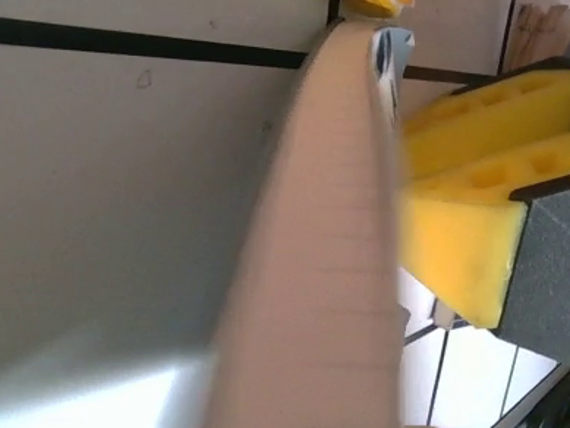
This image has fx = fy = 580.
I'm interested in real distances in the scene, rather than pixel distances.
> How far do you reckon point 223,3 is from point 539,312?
about 95 mm
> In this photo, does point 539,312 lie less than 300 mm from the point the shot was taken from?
yep
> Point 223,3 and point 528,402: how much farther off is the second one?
about 259 mm
